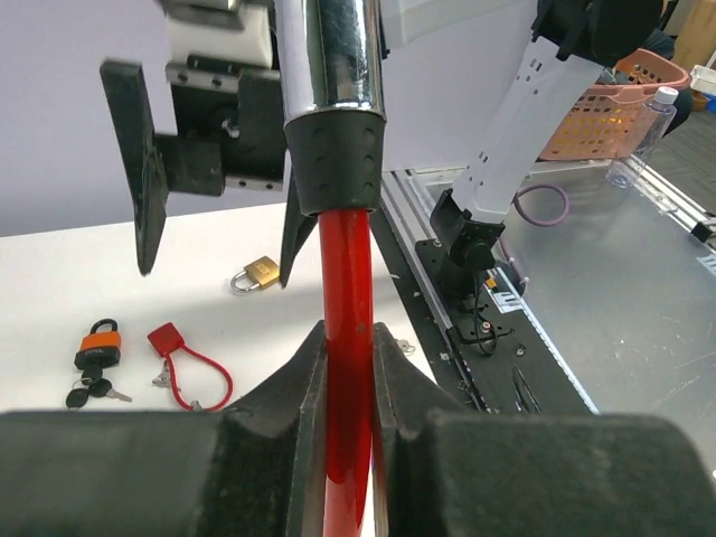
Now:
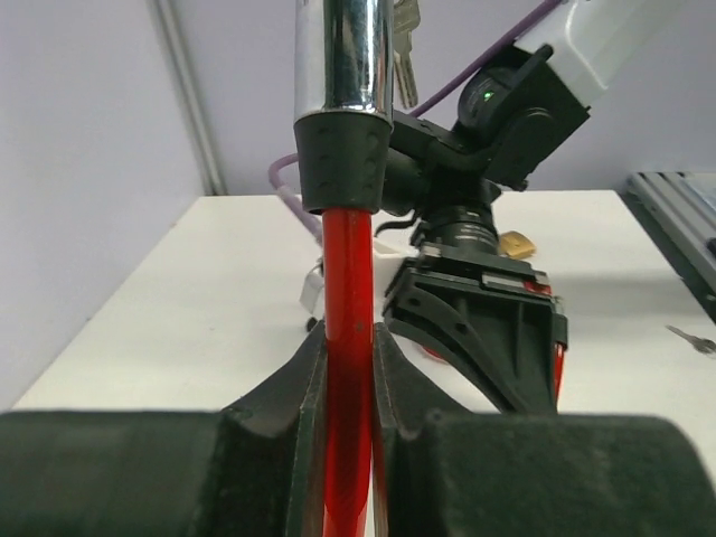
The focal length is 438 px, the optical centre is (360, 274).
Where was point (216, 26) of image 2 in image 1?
out of view
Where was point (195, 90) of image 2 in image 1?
out of view
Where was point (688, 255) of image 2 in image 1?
[404, 255]
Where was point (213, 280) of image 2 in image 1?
out of view
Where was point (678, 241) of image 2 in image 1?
[399, 241]
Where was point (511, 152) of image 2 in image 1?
moved
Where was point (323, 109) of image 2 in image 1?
moved
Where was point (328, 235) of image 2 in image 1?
moved
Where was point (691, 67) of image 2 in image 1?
[397, 88]
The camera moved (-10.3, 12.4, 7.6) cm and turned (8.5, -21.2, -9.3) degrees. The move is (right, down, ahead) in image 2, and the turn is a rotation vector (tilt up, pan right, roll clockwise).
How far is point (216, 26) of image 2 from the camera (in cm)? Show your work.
Match in image 1: out of view, so can't triangulate
Depth ≈ 65.8 cm
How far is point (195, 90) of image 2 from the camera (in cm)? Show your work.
Match in image 1: out of view, so can't triangulate
Depth ≈ 71.2 cm
